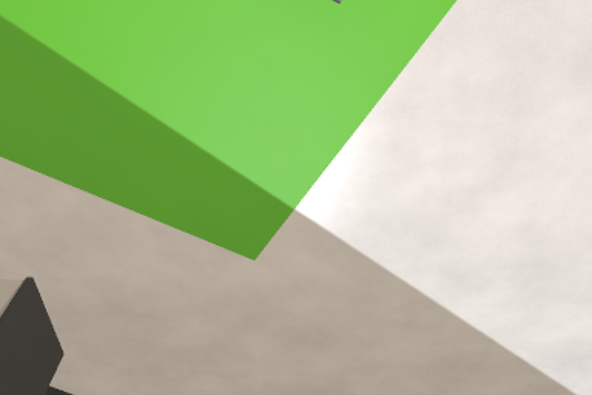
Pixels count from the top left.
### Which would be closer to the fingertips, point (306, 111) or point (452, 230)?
In the comparison of point (306, 111) and point (452, 230), the gripper's nearest is point (306, 111).

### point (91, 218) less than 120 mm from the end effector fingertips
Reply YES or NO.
NO

